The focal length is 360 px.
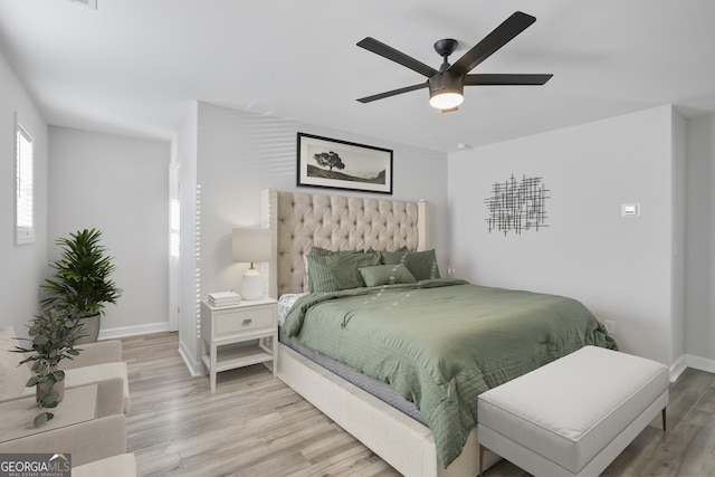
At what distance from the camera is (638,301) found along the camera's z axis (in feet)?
11.0

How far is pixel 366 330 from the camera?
2229mm

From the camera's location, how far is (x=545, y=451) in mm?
1567

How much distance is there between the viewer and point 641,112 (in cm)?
332

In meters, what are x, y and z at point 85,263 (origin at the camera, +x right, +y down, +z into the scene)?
(-2.71, 0.24, 3.59)

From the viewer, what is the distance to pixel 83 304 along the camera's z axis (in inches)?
138

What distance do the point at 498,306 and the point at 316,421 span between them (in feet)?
4.97

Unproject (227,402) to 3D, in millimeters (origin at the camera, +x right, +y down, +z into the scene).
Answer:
(-970, 1224, 2686)

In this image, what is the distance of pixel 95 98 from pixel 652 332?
5.38 m

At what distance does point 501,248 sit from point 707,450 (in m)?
2.61

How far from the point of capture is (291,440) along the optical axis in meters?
2.20

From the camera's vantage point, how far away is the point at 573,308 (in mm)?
2777

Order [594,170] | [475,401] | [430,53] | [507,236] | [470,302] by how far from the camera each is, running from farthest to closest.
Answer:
[507,236] > [594,170] > [470,302] > [430,53] > [475,401]

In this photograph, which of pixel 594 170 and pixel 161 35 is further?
pixel 594 170

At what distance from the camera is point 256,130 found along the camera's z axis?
3.47 m

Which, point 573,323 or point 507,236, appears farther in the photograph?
point 507,236

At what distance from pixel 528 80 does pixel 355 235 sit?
235cm

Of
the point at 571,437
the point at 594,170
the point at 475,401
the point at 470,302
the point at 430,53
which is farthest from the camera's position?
the point at 594,170

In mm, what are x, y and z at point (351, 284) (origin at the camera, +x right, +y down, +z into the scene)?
(-57, 423, 3328)

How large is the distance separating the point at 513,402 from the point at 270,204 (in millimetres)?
2520

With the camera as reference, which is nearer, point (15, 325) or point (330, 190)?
point (15, 325)

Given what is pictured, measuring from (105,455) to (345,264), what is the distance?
2330mm

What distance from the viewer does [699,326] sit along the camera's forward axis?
3434 millimetres
